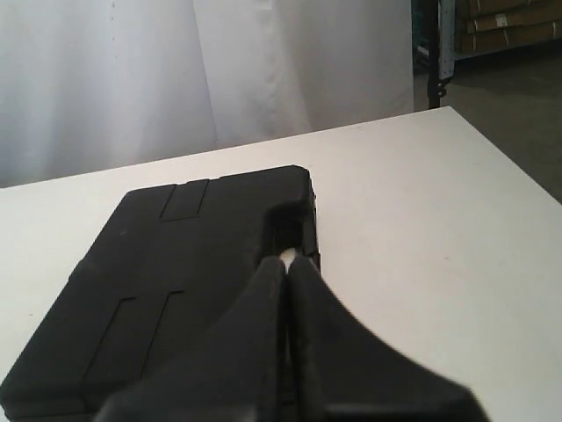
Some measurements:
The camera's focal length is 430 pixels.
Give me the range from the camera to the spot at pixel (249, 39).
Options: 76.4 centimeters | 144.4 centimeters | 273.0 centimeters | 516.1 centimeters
76.4 centimeters
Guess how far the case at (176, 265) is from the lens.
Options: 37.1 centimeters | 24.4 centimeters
37.1 centimeters
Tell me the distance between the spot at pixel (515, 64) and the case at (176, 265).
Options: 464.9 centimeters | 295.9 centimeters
295.9 centimeters
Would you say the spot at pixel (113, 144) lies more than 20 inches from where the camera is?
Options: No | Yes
Yes
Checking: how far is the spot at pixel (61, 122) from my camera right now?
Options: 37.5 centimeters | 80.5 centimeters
80.5 centimeters
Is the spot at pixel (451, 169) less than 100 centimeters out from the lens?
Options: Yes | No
Yes
